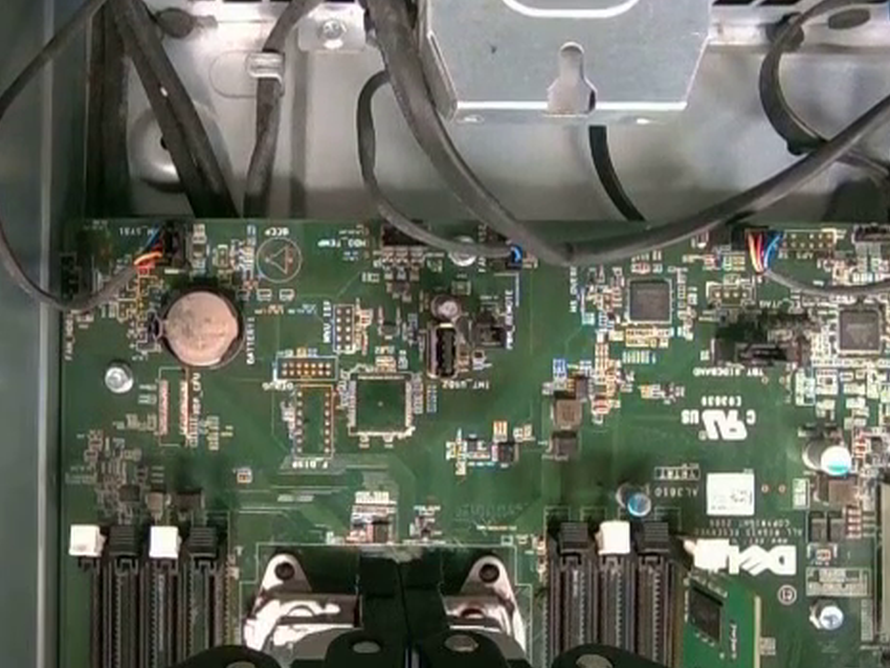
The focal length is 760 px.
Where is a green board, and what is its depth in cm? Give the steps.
Location: (326, 437)
Edges: (63, 389), (875, 499)
Apparent size = √((875 - 63)² + (499 - 389)²) = 819 px
Actual size ≈ 22.6 cm
Depth = focal length × actual size / apparent size = 760 × 22.6 / 819 = 21.0 cm
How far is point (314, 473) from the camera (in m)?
0.209
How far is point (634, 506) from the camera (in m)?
0.200
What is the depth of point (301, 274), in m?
0.210
